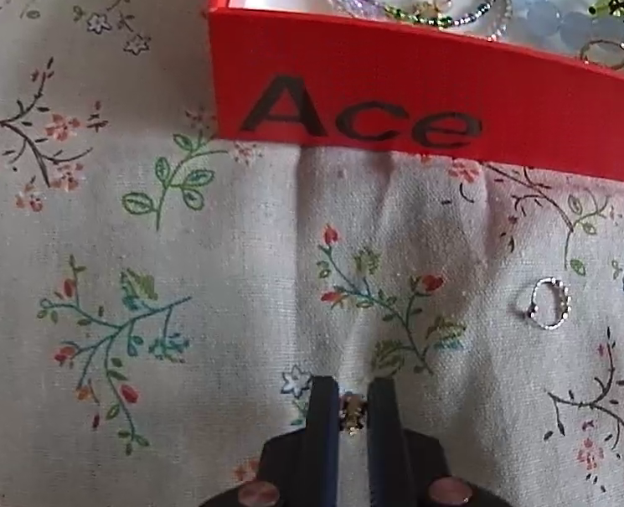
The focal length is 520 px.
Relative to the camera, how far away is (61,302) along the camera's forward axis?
0.449 feet

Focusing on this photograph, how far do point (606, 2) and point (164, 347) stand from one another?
0.182 m

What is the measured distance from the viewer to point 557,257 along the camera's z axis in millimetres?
151

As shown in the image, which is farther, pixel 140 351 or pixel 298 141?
pixel 298 141

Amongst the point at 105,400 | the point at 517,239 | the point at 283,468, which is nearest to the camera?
the point at 283,468

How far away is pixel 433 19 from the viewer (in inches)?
5.29

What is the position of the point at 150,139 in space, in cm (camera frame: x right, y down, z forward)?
(-5.1, -3.6, 15.5)

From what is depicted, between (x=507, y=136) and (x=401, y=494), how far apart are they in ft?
0.373

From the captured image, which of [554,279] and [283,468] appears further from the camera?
[554,279]

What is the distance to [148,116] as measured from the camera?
0.158 meters

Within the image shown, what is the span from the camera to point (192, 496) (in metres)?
0.125

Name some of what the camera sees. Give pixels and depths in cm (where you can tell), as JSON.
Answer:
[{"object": "small gold earring", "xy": [353, 411]}, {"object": "silver ring", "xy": [547, 305]}, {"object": "red box", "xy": [372, 129], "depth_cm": 15.0}]

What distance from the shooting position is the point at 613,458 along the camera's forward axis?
0.134m

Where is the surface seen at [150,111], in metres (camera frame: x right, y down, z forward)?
(-0.053, -0.046, 0.159)

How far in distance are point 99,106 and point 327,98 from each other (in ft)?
0.257

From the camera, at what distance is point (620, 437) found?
0.136 m

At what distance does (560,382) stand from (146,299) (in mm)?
125

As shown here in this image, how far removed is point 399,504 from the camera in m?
0.075
